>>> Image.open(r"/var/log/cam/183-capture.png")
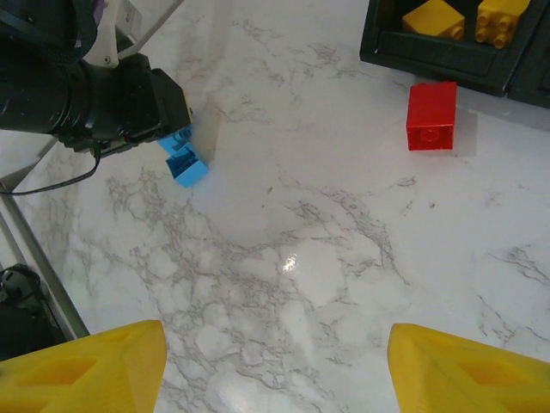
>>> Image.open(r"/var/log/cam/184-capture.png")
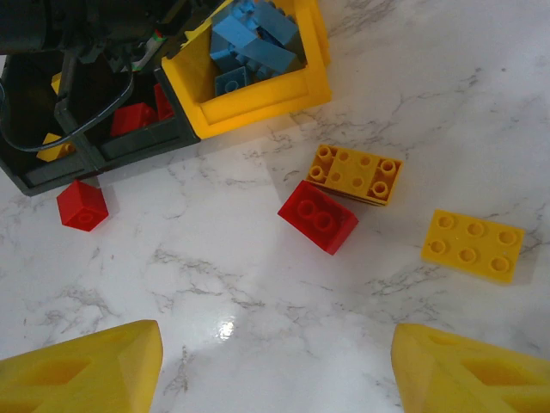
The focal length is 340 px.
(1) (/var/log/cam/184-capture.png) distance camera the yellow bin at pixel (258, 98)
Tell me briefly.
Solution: 26.8 cm, roughly.
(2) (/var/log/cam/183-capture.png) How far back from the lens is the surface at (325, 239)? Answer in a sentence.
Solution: I'd say 26.6 cm.
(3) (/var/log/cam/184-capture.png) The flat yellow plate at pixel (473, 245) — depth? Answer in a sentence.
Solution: I'd say 19.4 cm.
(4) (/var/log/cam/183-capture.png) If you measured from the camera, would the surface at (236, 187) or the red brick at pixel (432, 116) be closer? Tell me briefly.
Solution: Should be the red brick at pixel (432, 116).
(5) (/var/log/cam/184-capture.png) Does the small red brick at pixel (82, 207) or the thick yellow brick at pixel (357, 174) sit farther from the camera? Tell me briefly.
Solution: Probably the small red brick.
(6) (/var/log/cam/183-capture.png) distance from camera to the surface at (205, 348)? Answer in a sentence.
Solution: I'd say 26.7 cm.
